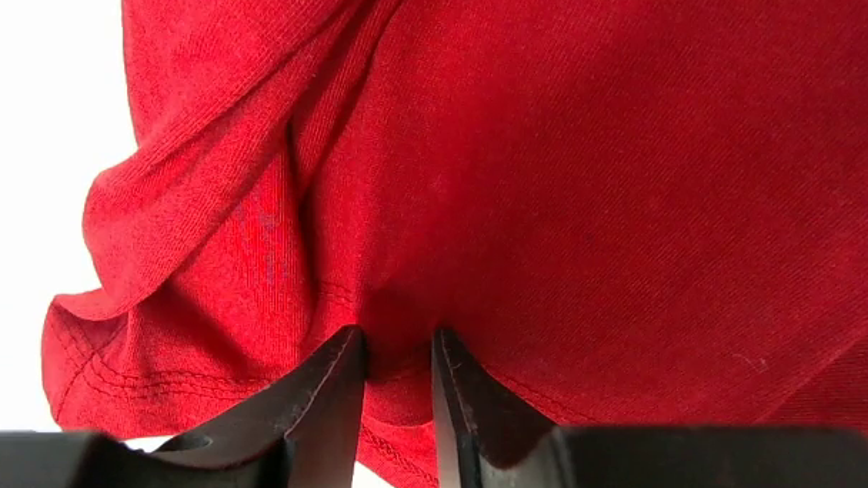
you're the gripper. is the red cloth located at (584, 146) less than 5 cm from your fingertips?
No.
